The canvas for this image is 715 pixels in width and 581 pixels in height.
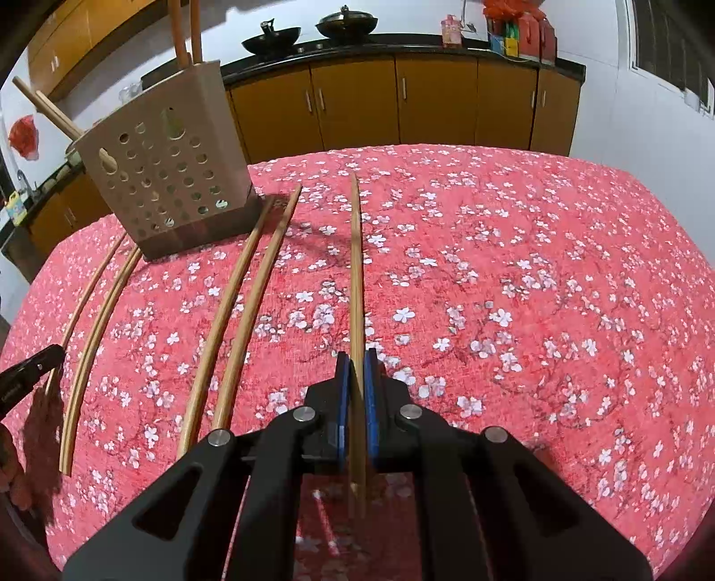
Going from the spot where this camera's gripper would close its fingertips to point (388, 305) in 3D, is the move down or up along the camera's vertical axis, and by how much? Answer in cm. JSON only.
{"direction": "up", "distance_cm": 2.9}

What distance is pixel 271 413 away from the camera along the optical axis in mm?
115

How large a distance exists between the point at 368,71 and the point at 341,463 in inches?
51.92

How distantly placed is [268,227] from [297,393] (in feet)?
0.46

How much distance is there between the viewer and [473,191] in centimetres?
22.0

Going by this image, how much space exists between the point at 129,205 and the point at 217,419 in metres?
0.19

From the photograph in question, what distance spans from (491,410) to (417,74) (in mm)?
1336

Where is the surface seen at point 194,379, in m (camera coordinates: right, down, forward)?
(-0.088, 0.048, 0.126)

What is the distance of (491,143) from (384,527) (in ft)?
5.26

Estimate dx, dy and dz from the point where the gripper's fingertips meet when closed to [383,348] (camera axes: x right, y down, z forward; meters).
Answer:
(0.012, -0.008, 0.003)

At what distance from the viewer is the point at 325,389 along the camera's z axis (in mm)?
93

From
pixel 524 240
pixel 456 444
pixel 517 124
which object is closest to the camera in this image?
pixel 456 444

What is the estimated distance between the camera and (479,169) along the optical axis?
0.25m

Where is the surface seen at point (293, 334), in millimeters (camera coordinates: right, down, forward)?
(-34, 24, 143)

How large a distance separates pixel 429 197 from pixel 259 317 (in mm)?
164

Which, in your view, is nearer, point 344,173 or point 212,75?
point 212,75

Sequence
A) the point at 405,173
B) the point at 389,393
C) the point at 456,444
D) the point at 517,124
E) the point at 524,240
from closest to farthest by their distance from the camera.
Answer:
the point at 456,444
the point at 389,393
the point at 524,240
the point at 405,173
the point at 517,124

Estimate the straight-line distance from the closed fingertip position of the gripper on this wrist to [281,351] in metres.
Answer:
0.04

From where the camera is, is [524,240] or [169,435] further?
[524,240]

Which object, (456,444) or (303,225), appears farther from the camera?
(303,225)

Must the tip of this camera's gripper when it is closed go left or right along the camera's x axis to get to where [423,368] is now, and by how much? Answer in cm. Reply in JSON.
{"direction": "right", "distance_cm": 3.0}

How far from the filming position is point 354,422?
0.11 meters

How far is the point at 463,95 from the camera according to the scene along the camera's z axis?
3.313 feet

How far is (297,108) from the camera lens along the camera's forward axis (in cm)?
103.1

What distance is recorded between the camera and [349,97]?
3.329ft

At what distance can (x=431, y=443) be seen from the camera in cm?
6.5

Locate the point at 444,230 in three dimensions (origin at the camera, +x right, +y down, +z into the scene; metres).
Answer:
(0.063, -0.043, 0.187)
